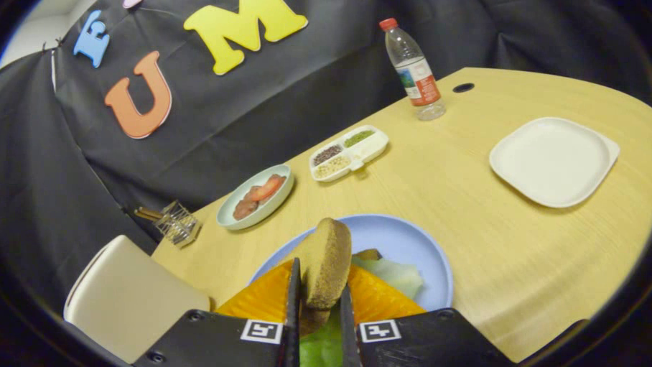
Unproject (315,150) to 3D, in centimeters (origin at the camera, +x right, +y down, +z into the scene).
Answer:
(-2.7, -9.9, 60.1)

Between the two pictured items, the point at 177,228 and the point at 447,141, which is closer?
the point at 447,141

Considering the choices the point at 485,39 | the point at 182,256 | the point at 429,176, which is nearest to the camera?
the point at 429,176

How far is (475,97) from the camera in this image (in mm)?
407

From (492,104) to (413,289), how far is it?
0.427 metres

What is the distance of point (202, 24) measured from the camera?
503 millimetres

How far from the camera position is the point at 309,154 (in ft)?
2.000

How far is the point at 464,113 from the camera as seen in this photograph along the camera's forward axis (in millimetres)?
378

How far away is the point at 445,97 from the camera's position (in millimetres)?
495

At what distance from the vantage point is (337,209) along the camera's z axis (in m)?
0.326

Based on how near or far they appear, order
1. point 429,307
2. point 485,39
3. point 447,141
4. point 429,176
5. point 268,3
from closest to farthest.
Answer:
point 429,307
point 429,176
point 447,141
point 268,3
point 485,39

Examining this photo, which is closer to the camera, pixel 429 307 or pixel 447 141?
pixel 429 307

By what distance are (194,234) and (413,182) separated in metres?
0.487

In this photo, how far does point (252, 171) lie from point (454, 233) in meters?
0.689

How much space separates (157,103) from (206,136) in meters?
0.251

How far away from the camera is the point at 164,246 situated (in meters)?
0.534

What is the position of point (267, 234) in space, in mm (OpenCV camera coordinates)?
(-92, 94, 351)

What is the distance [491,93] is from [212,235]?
2.360ft

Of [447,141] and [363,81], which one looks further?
[363,81]

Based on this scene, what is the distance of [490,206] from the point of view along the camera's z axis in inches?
7.30

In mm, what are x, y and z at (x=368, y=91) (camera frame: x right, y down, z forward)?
(139, -336, 680)

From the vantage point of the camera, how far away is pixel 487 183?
21.2 cm

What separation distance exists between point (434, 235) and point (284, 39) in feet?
2.359
